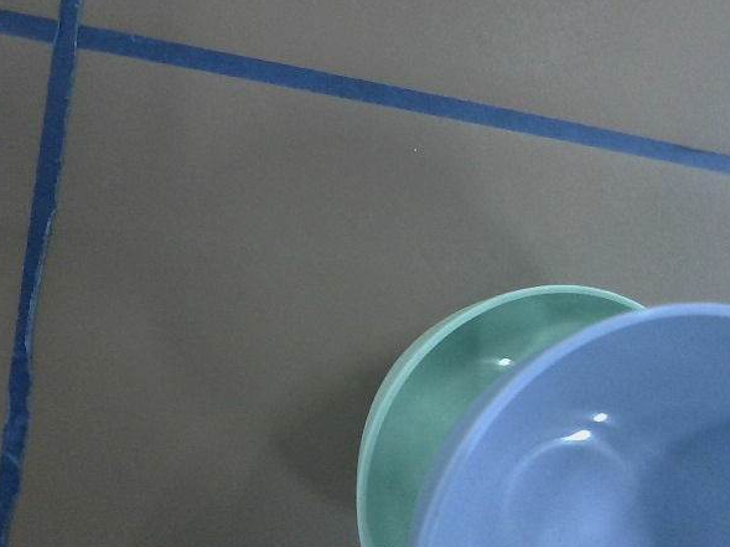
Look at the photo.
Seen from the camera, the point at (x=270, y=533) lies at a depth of 0.261 meters.
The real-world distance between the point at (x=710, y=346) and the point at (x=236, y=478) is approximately 0.196 meters.
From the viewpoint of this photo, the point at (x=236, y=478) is 0.257 meters away.
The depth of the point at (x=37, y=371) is 0.240 meters.
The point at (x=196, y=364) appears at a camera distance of 0.252 meters.
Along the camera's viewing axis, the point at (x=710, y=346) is 0.186 meters out.
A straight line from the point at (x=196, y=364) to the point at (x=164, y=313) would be 0.026 meters long.
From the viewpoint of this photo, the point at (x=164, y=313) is 0.248 meters away.
